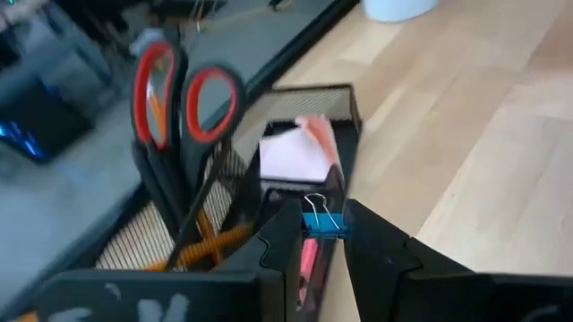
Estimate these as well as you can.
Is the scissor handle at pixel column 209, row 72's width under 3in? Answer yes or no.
yes
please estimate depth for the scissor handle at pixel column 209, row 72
6.7in or so.
